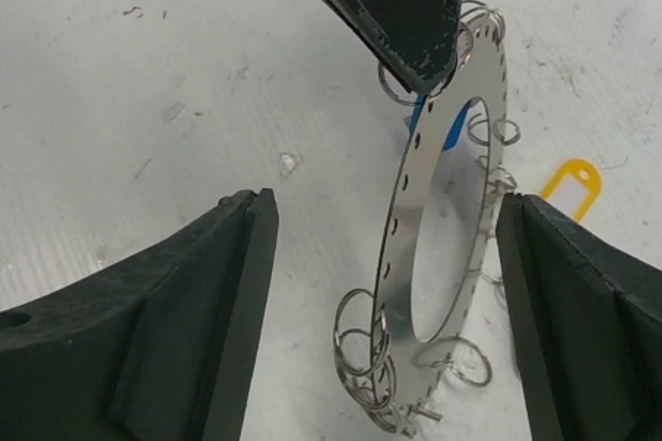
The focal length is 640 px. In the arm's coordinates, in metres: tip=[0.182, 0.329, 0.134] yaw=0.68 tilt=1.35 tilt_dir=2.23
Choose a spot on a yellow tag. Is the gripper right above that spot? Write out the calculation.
Yellow tag: pixel (573, 189)
Going straight down, the gripper lands at: (352, 316)
Offset right in the image ≈ 0.104 m
Offset up in the image ≈ 0.062 m
Image right, in the arm's axes = (cos(yaw), sin(yaw)) = (cos(0.68), sin(0.68)) = (0.778, 0.629)
Image up, in the arm's axes = (-sin(yaw), cos(yaw)) = (-0.629, 0.778)
Move = offset right · image right + offset up · image up = 0.104 · (0.778, 0.629) + 0.062 · (-0.629, 0.778) = (0.042, 0.114) m
Target = tip + move = (0.182, 0.329) + (0.042, 0.114) = (0.224, 0.443) m
Distance to move = √(0.042² + 0.114²) = 0.121 m
Lined up (within 0.02 m)? 0.121 ≥ 0.02, so no
